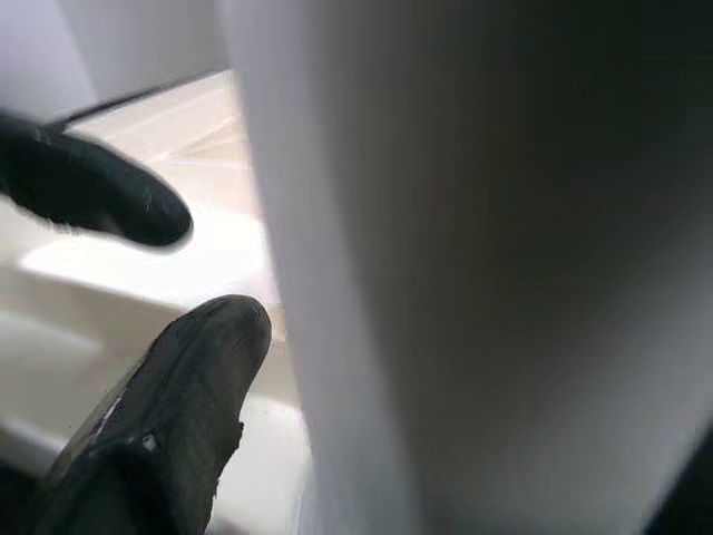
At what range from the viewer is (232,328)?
82mm

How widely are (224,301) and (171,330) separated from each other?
0.017 metres

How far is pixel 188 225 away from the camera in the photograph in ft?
0.389

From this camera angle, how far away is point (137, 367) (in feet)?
0.233

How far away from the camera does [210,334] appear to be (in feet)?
0.249

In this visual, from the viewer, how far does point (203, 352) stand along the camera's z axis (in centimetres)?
7.2

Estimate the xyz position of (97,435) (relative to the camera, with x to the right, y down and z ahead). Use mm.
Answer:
(-33, 22, 58)

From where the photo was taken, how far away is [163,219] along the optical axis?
0.381 ft

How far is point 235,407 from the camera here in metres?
0.078

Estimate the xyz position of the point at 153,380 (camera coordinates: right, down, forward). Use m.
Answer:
(-0.029, 0.017, 0.064)

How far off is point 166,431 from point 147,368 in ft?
0.038

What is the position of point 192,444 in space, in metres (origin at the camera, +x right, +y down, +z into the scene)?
(-0.023, 0.026, 0.063)

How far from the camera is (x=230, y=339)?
8.0 centimetres

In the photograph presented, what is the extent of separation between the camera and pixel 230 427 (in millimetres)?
74
